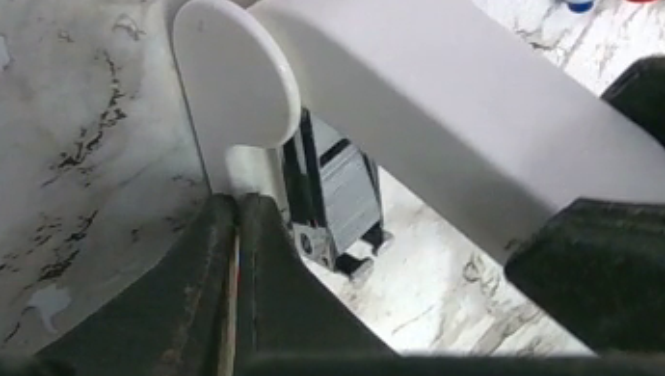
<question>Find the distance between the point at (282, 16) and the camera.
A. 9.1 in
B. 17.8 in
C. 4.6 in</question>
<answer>C</answer>
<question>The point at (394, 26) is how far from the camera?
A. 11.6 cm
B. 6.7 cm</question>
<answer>A</answer>
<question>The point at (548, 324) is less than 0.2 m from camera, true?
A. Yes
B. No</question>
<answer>B</answer>
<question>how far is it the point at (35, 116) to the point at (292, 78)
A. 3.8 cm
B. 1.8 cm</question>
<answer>A</answer>
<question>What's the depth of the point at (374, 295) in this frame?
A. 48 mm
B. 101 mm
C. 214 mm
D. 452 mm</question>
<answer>C</answer>
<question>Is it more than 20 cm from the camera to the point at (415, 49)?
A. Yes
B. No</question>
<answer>B</answer>
